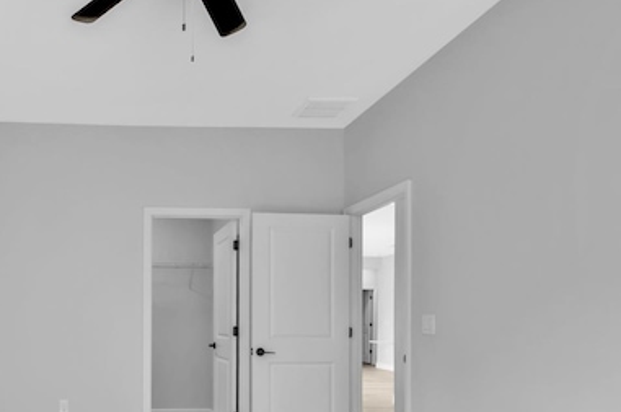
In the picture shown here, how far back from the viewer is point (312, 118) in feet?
18.0

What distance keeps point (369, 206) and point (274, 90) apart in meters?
1.12

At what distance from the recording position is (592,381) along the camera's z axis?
277 cm

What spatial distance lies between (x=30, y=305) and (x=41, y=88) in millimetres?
1726

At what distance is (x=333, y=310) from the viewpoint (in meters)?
5.48

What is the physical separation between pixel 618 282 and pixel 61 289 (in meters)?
4.10

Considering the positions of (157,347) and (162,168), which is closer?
(162,168)

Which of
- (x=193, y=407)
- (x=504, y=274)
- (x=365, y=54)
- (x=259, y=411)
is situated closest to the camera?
(x=504, y=274)

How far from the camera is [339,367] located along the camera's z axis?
17.8 ft

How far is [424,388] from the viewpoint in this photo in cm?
416

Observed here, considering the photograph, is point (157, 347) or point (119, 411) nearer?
point (119, 411)

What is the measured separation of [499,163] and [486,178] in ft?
0.43

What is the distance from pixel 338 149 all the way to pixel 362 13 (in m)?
2.29

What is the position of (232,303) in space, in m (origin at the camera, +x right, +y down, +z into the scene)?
(-0.64, 0.80, 5.67)

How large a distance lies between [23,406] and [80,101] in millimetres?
2366

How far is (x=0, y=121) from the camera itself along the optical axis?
5397 mm

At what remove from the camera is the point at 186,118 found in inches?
213

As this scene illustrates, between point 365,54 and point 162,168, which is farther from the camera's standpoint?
point 162,168

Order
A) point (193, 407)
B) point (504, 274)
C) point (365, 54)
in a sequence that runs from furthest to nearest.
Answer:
point (193, 407), point (365, 54), point (504, 274)

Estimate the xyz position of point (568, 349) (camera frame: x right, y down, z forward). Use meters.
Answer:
(1.06, 0.59, 2.93)

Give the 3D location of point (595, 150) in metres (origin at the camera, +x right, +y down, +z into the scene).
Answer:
(1.11, -0.21, 2.85)

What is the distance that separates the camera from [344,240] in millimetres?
5571

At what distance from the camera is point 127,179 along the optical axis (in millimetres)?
5545
